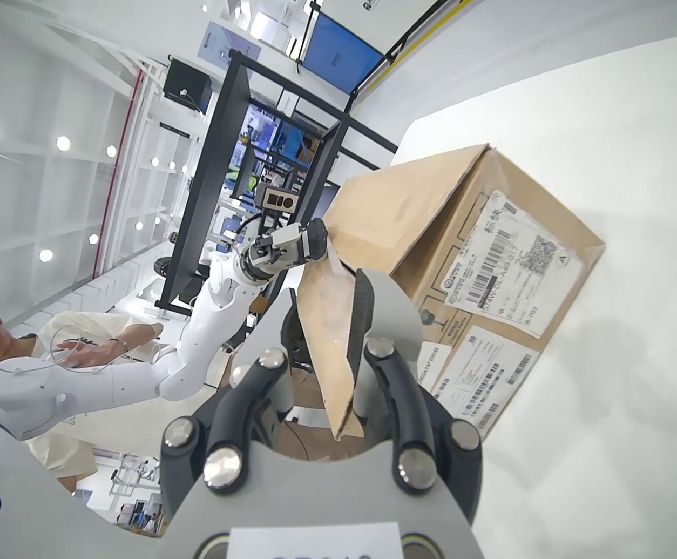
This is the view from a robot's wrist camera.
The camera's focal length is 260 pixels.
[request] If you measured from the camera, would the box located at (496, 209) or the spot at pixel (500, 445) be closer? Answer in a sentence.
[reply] The box located at (496, 209) is closer.
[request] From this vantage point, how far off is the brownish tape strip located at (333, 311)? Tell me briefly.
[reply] 0.288 meters or so.
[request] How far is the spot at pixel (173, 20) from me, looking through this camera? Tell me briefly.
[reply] Maybe 2.822 meters.
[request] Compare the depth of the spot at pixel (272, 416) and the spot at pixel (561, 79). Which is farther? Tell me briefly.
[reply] the spot at pixel (561, 79)
